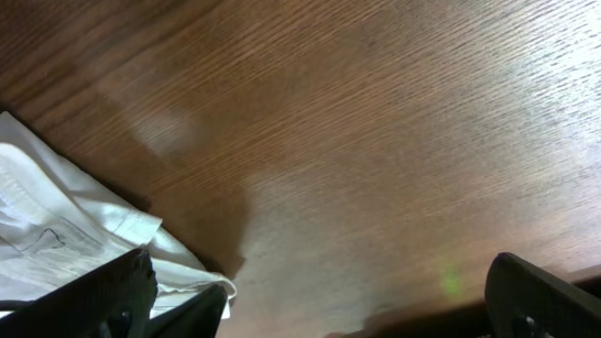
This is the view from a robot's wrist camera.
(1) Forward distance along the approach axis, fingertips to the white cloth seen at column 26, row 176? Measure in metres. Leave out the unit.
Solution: 0.117
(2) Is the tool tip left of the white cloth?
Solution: No.
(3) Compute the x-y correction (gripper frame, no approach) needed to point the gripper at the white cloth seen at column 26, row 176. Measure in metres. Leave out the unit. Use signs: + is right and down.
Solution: [-0.183, 0.042]
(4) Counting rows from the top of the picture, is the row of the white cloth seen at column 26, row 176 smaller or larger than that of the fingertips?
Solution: Smaller.
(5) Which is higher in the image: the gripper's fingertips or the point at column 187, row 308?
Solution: The gripper's fingertips.
